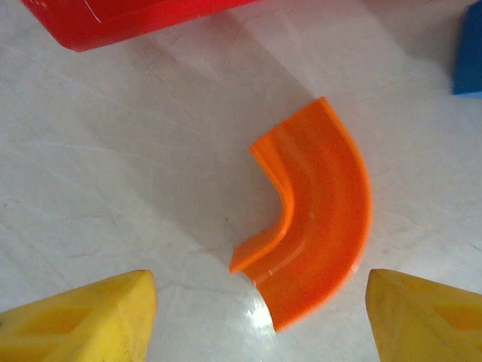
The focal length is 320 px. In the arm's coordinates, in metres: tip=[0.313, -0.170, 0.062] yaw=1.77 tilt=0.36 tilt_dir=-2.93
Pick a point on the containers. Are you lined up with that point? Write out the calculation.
Containers: pixel (165, 1)
Going straight down, the gripper lands at: (260, 253)
Gap right in the image ≈ -0.026 m
Gap up in the image ≈ 0.082 m
Image right, in the arm's axes = (cos(yaw), sin(yaw)) = (cos(1.77), sin(1.77)) = (-0.198, 0.980)
Image up, in the arm's axes = (-sin(yaw), cos(yaw)) = (-0.980, -0.198)
Move = gap right * image right + gap up * image up = -0.026 * (-0.198, 0.980) + 0.082 * (-0.980, -0.198) = (-0.075, -0.042) m
New position = tip + move = (0.313, -0.170) + (-0.075, -0.042) = (0.238, -0.212) m
Length of the move = sqrt((-0.075)^2 + (-0.042)^2) = 0.086 m
Lined up (within 0.02 m)? 0.086 >= 0.02, so no
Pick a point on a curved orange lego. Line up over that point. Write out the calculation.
Curved orange lego: pixel (316, 215)
Going straight down, the gripper lands at: (260, 253)
Gap right in the image ≈ 0.021 m
Gap up in the image ≈ 0.014 m
Image right, in the arm's axes = (cos(yaw), sin(yaw)) = (cos(1.77), sin(1.77)) = (-0.198, 0.980)
Image up, in the arm's axes = (-sin(yaw), cos(yaw)) = (-0.980, -0.198)
Move = gap right * image right + gap up * image up = 0.021 * (-0.198, 0.980) + 0.014 * (-0.980, -0.198) = (-0.018, 0.018) m
New position = tip + move = (0.313, -0.170) + (-0.018, 0.018) = (0.295, -0.152) m
Length of the move = sqrt((-0.018)^2 + 0.018^2) = 0.025 m
Lined up before the move (within 0.02 m)? 0.025 >= 0.02, so no
